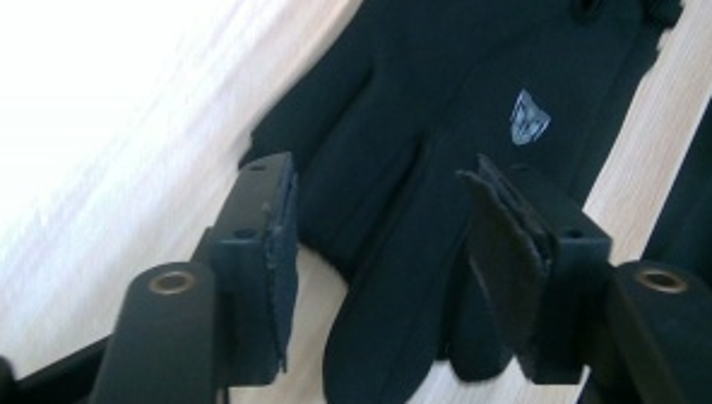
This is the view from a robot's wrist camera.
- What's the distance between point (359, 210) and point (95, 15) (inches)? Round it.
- around 4 in
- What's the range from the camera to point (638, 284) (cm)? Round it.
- around 7 cm
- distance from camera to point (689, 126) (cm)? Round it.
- around 21 cm
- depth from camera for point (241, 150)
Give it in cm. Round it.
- around 17 cm
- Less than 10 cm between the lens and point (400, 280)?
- nope
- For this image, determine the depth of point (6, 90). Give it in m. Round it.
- around 0.16 m
